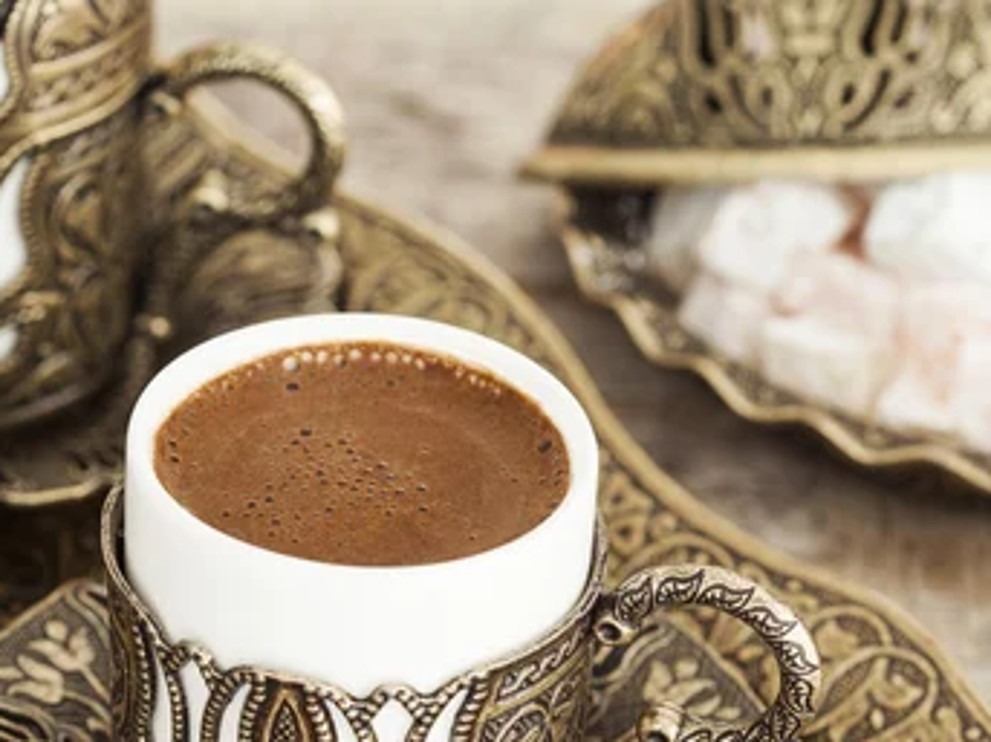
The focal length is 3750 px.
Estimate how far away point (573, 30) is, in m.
0.759
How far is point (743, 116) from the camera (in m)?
0.618
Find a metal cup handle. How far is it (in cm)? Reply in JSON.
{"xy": [686, 729], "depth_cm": 47.2}
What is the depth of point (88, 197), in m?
0.540
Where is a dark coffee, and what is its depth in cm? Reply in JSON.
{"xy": [365, 457], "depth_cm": 46.6}
